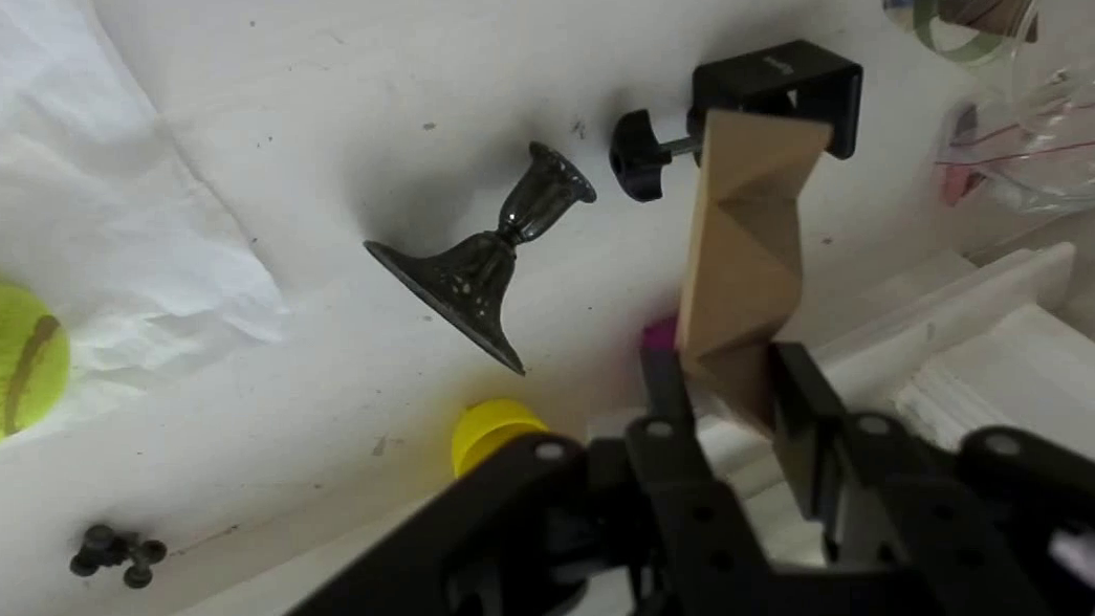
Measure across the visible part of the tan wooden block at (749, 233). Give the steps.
Actual span ~ 5.8 cm
Endpoints: (721, 400), (770, 118)
Span in the image = sqrt((770 - 721)**2 + (400 - 118)**2) = 286 px
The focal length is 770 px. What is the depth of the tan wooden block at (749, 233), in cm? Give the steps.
Depth = focal length * actual span / span in the image = 770 * 5.8 / 286 = 15.6 cm
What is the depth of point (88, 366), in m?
0.35
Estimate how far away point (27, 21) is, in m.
0.27
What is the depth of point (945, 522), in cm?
9.5
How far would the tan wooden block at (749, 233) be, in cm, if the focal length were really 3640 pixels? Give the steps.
Depth = focal length * actual span / span in the image = 3640 * 5.8 / 286 = 73.8 cm
